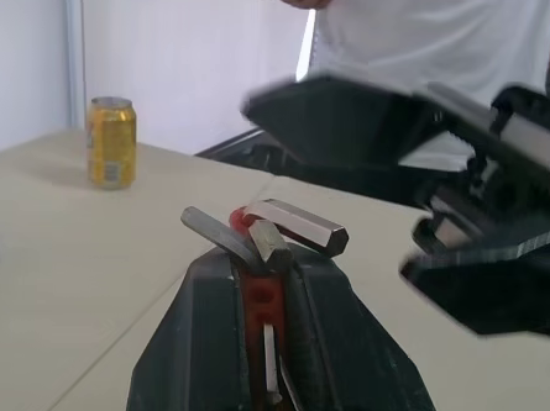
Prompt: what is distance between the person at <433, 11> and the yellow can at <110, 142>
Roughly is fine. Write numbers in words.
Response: fifty-nine centimetres

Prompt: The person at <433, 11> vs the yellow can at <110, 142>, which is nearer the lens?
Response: the yellow can

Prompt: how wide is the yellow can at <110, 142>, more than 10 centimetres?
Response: no

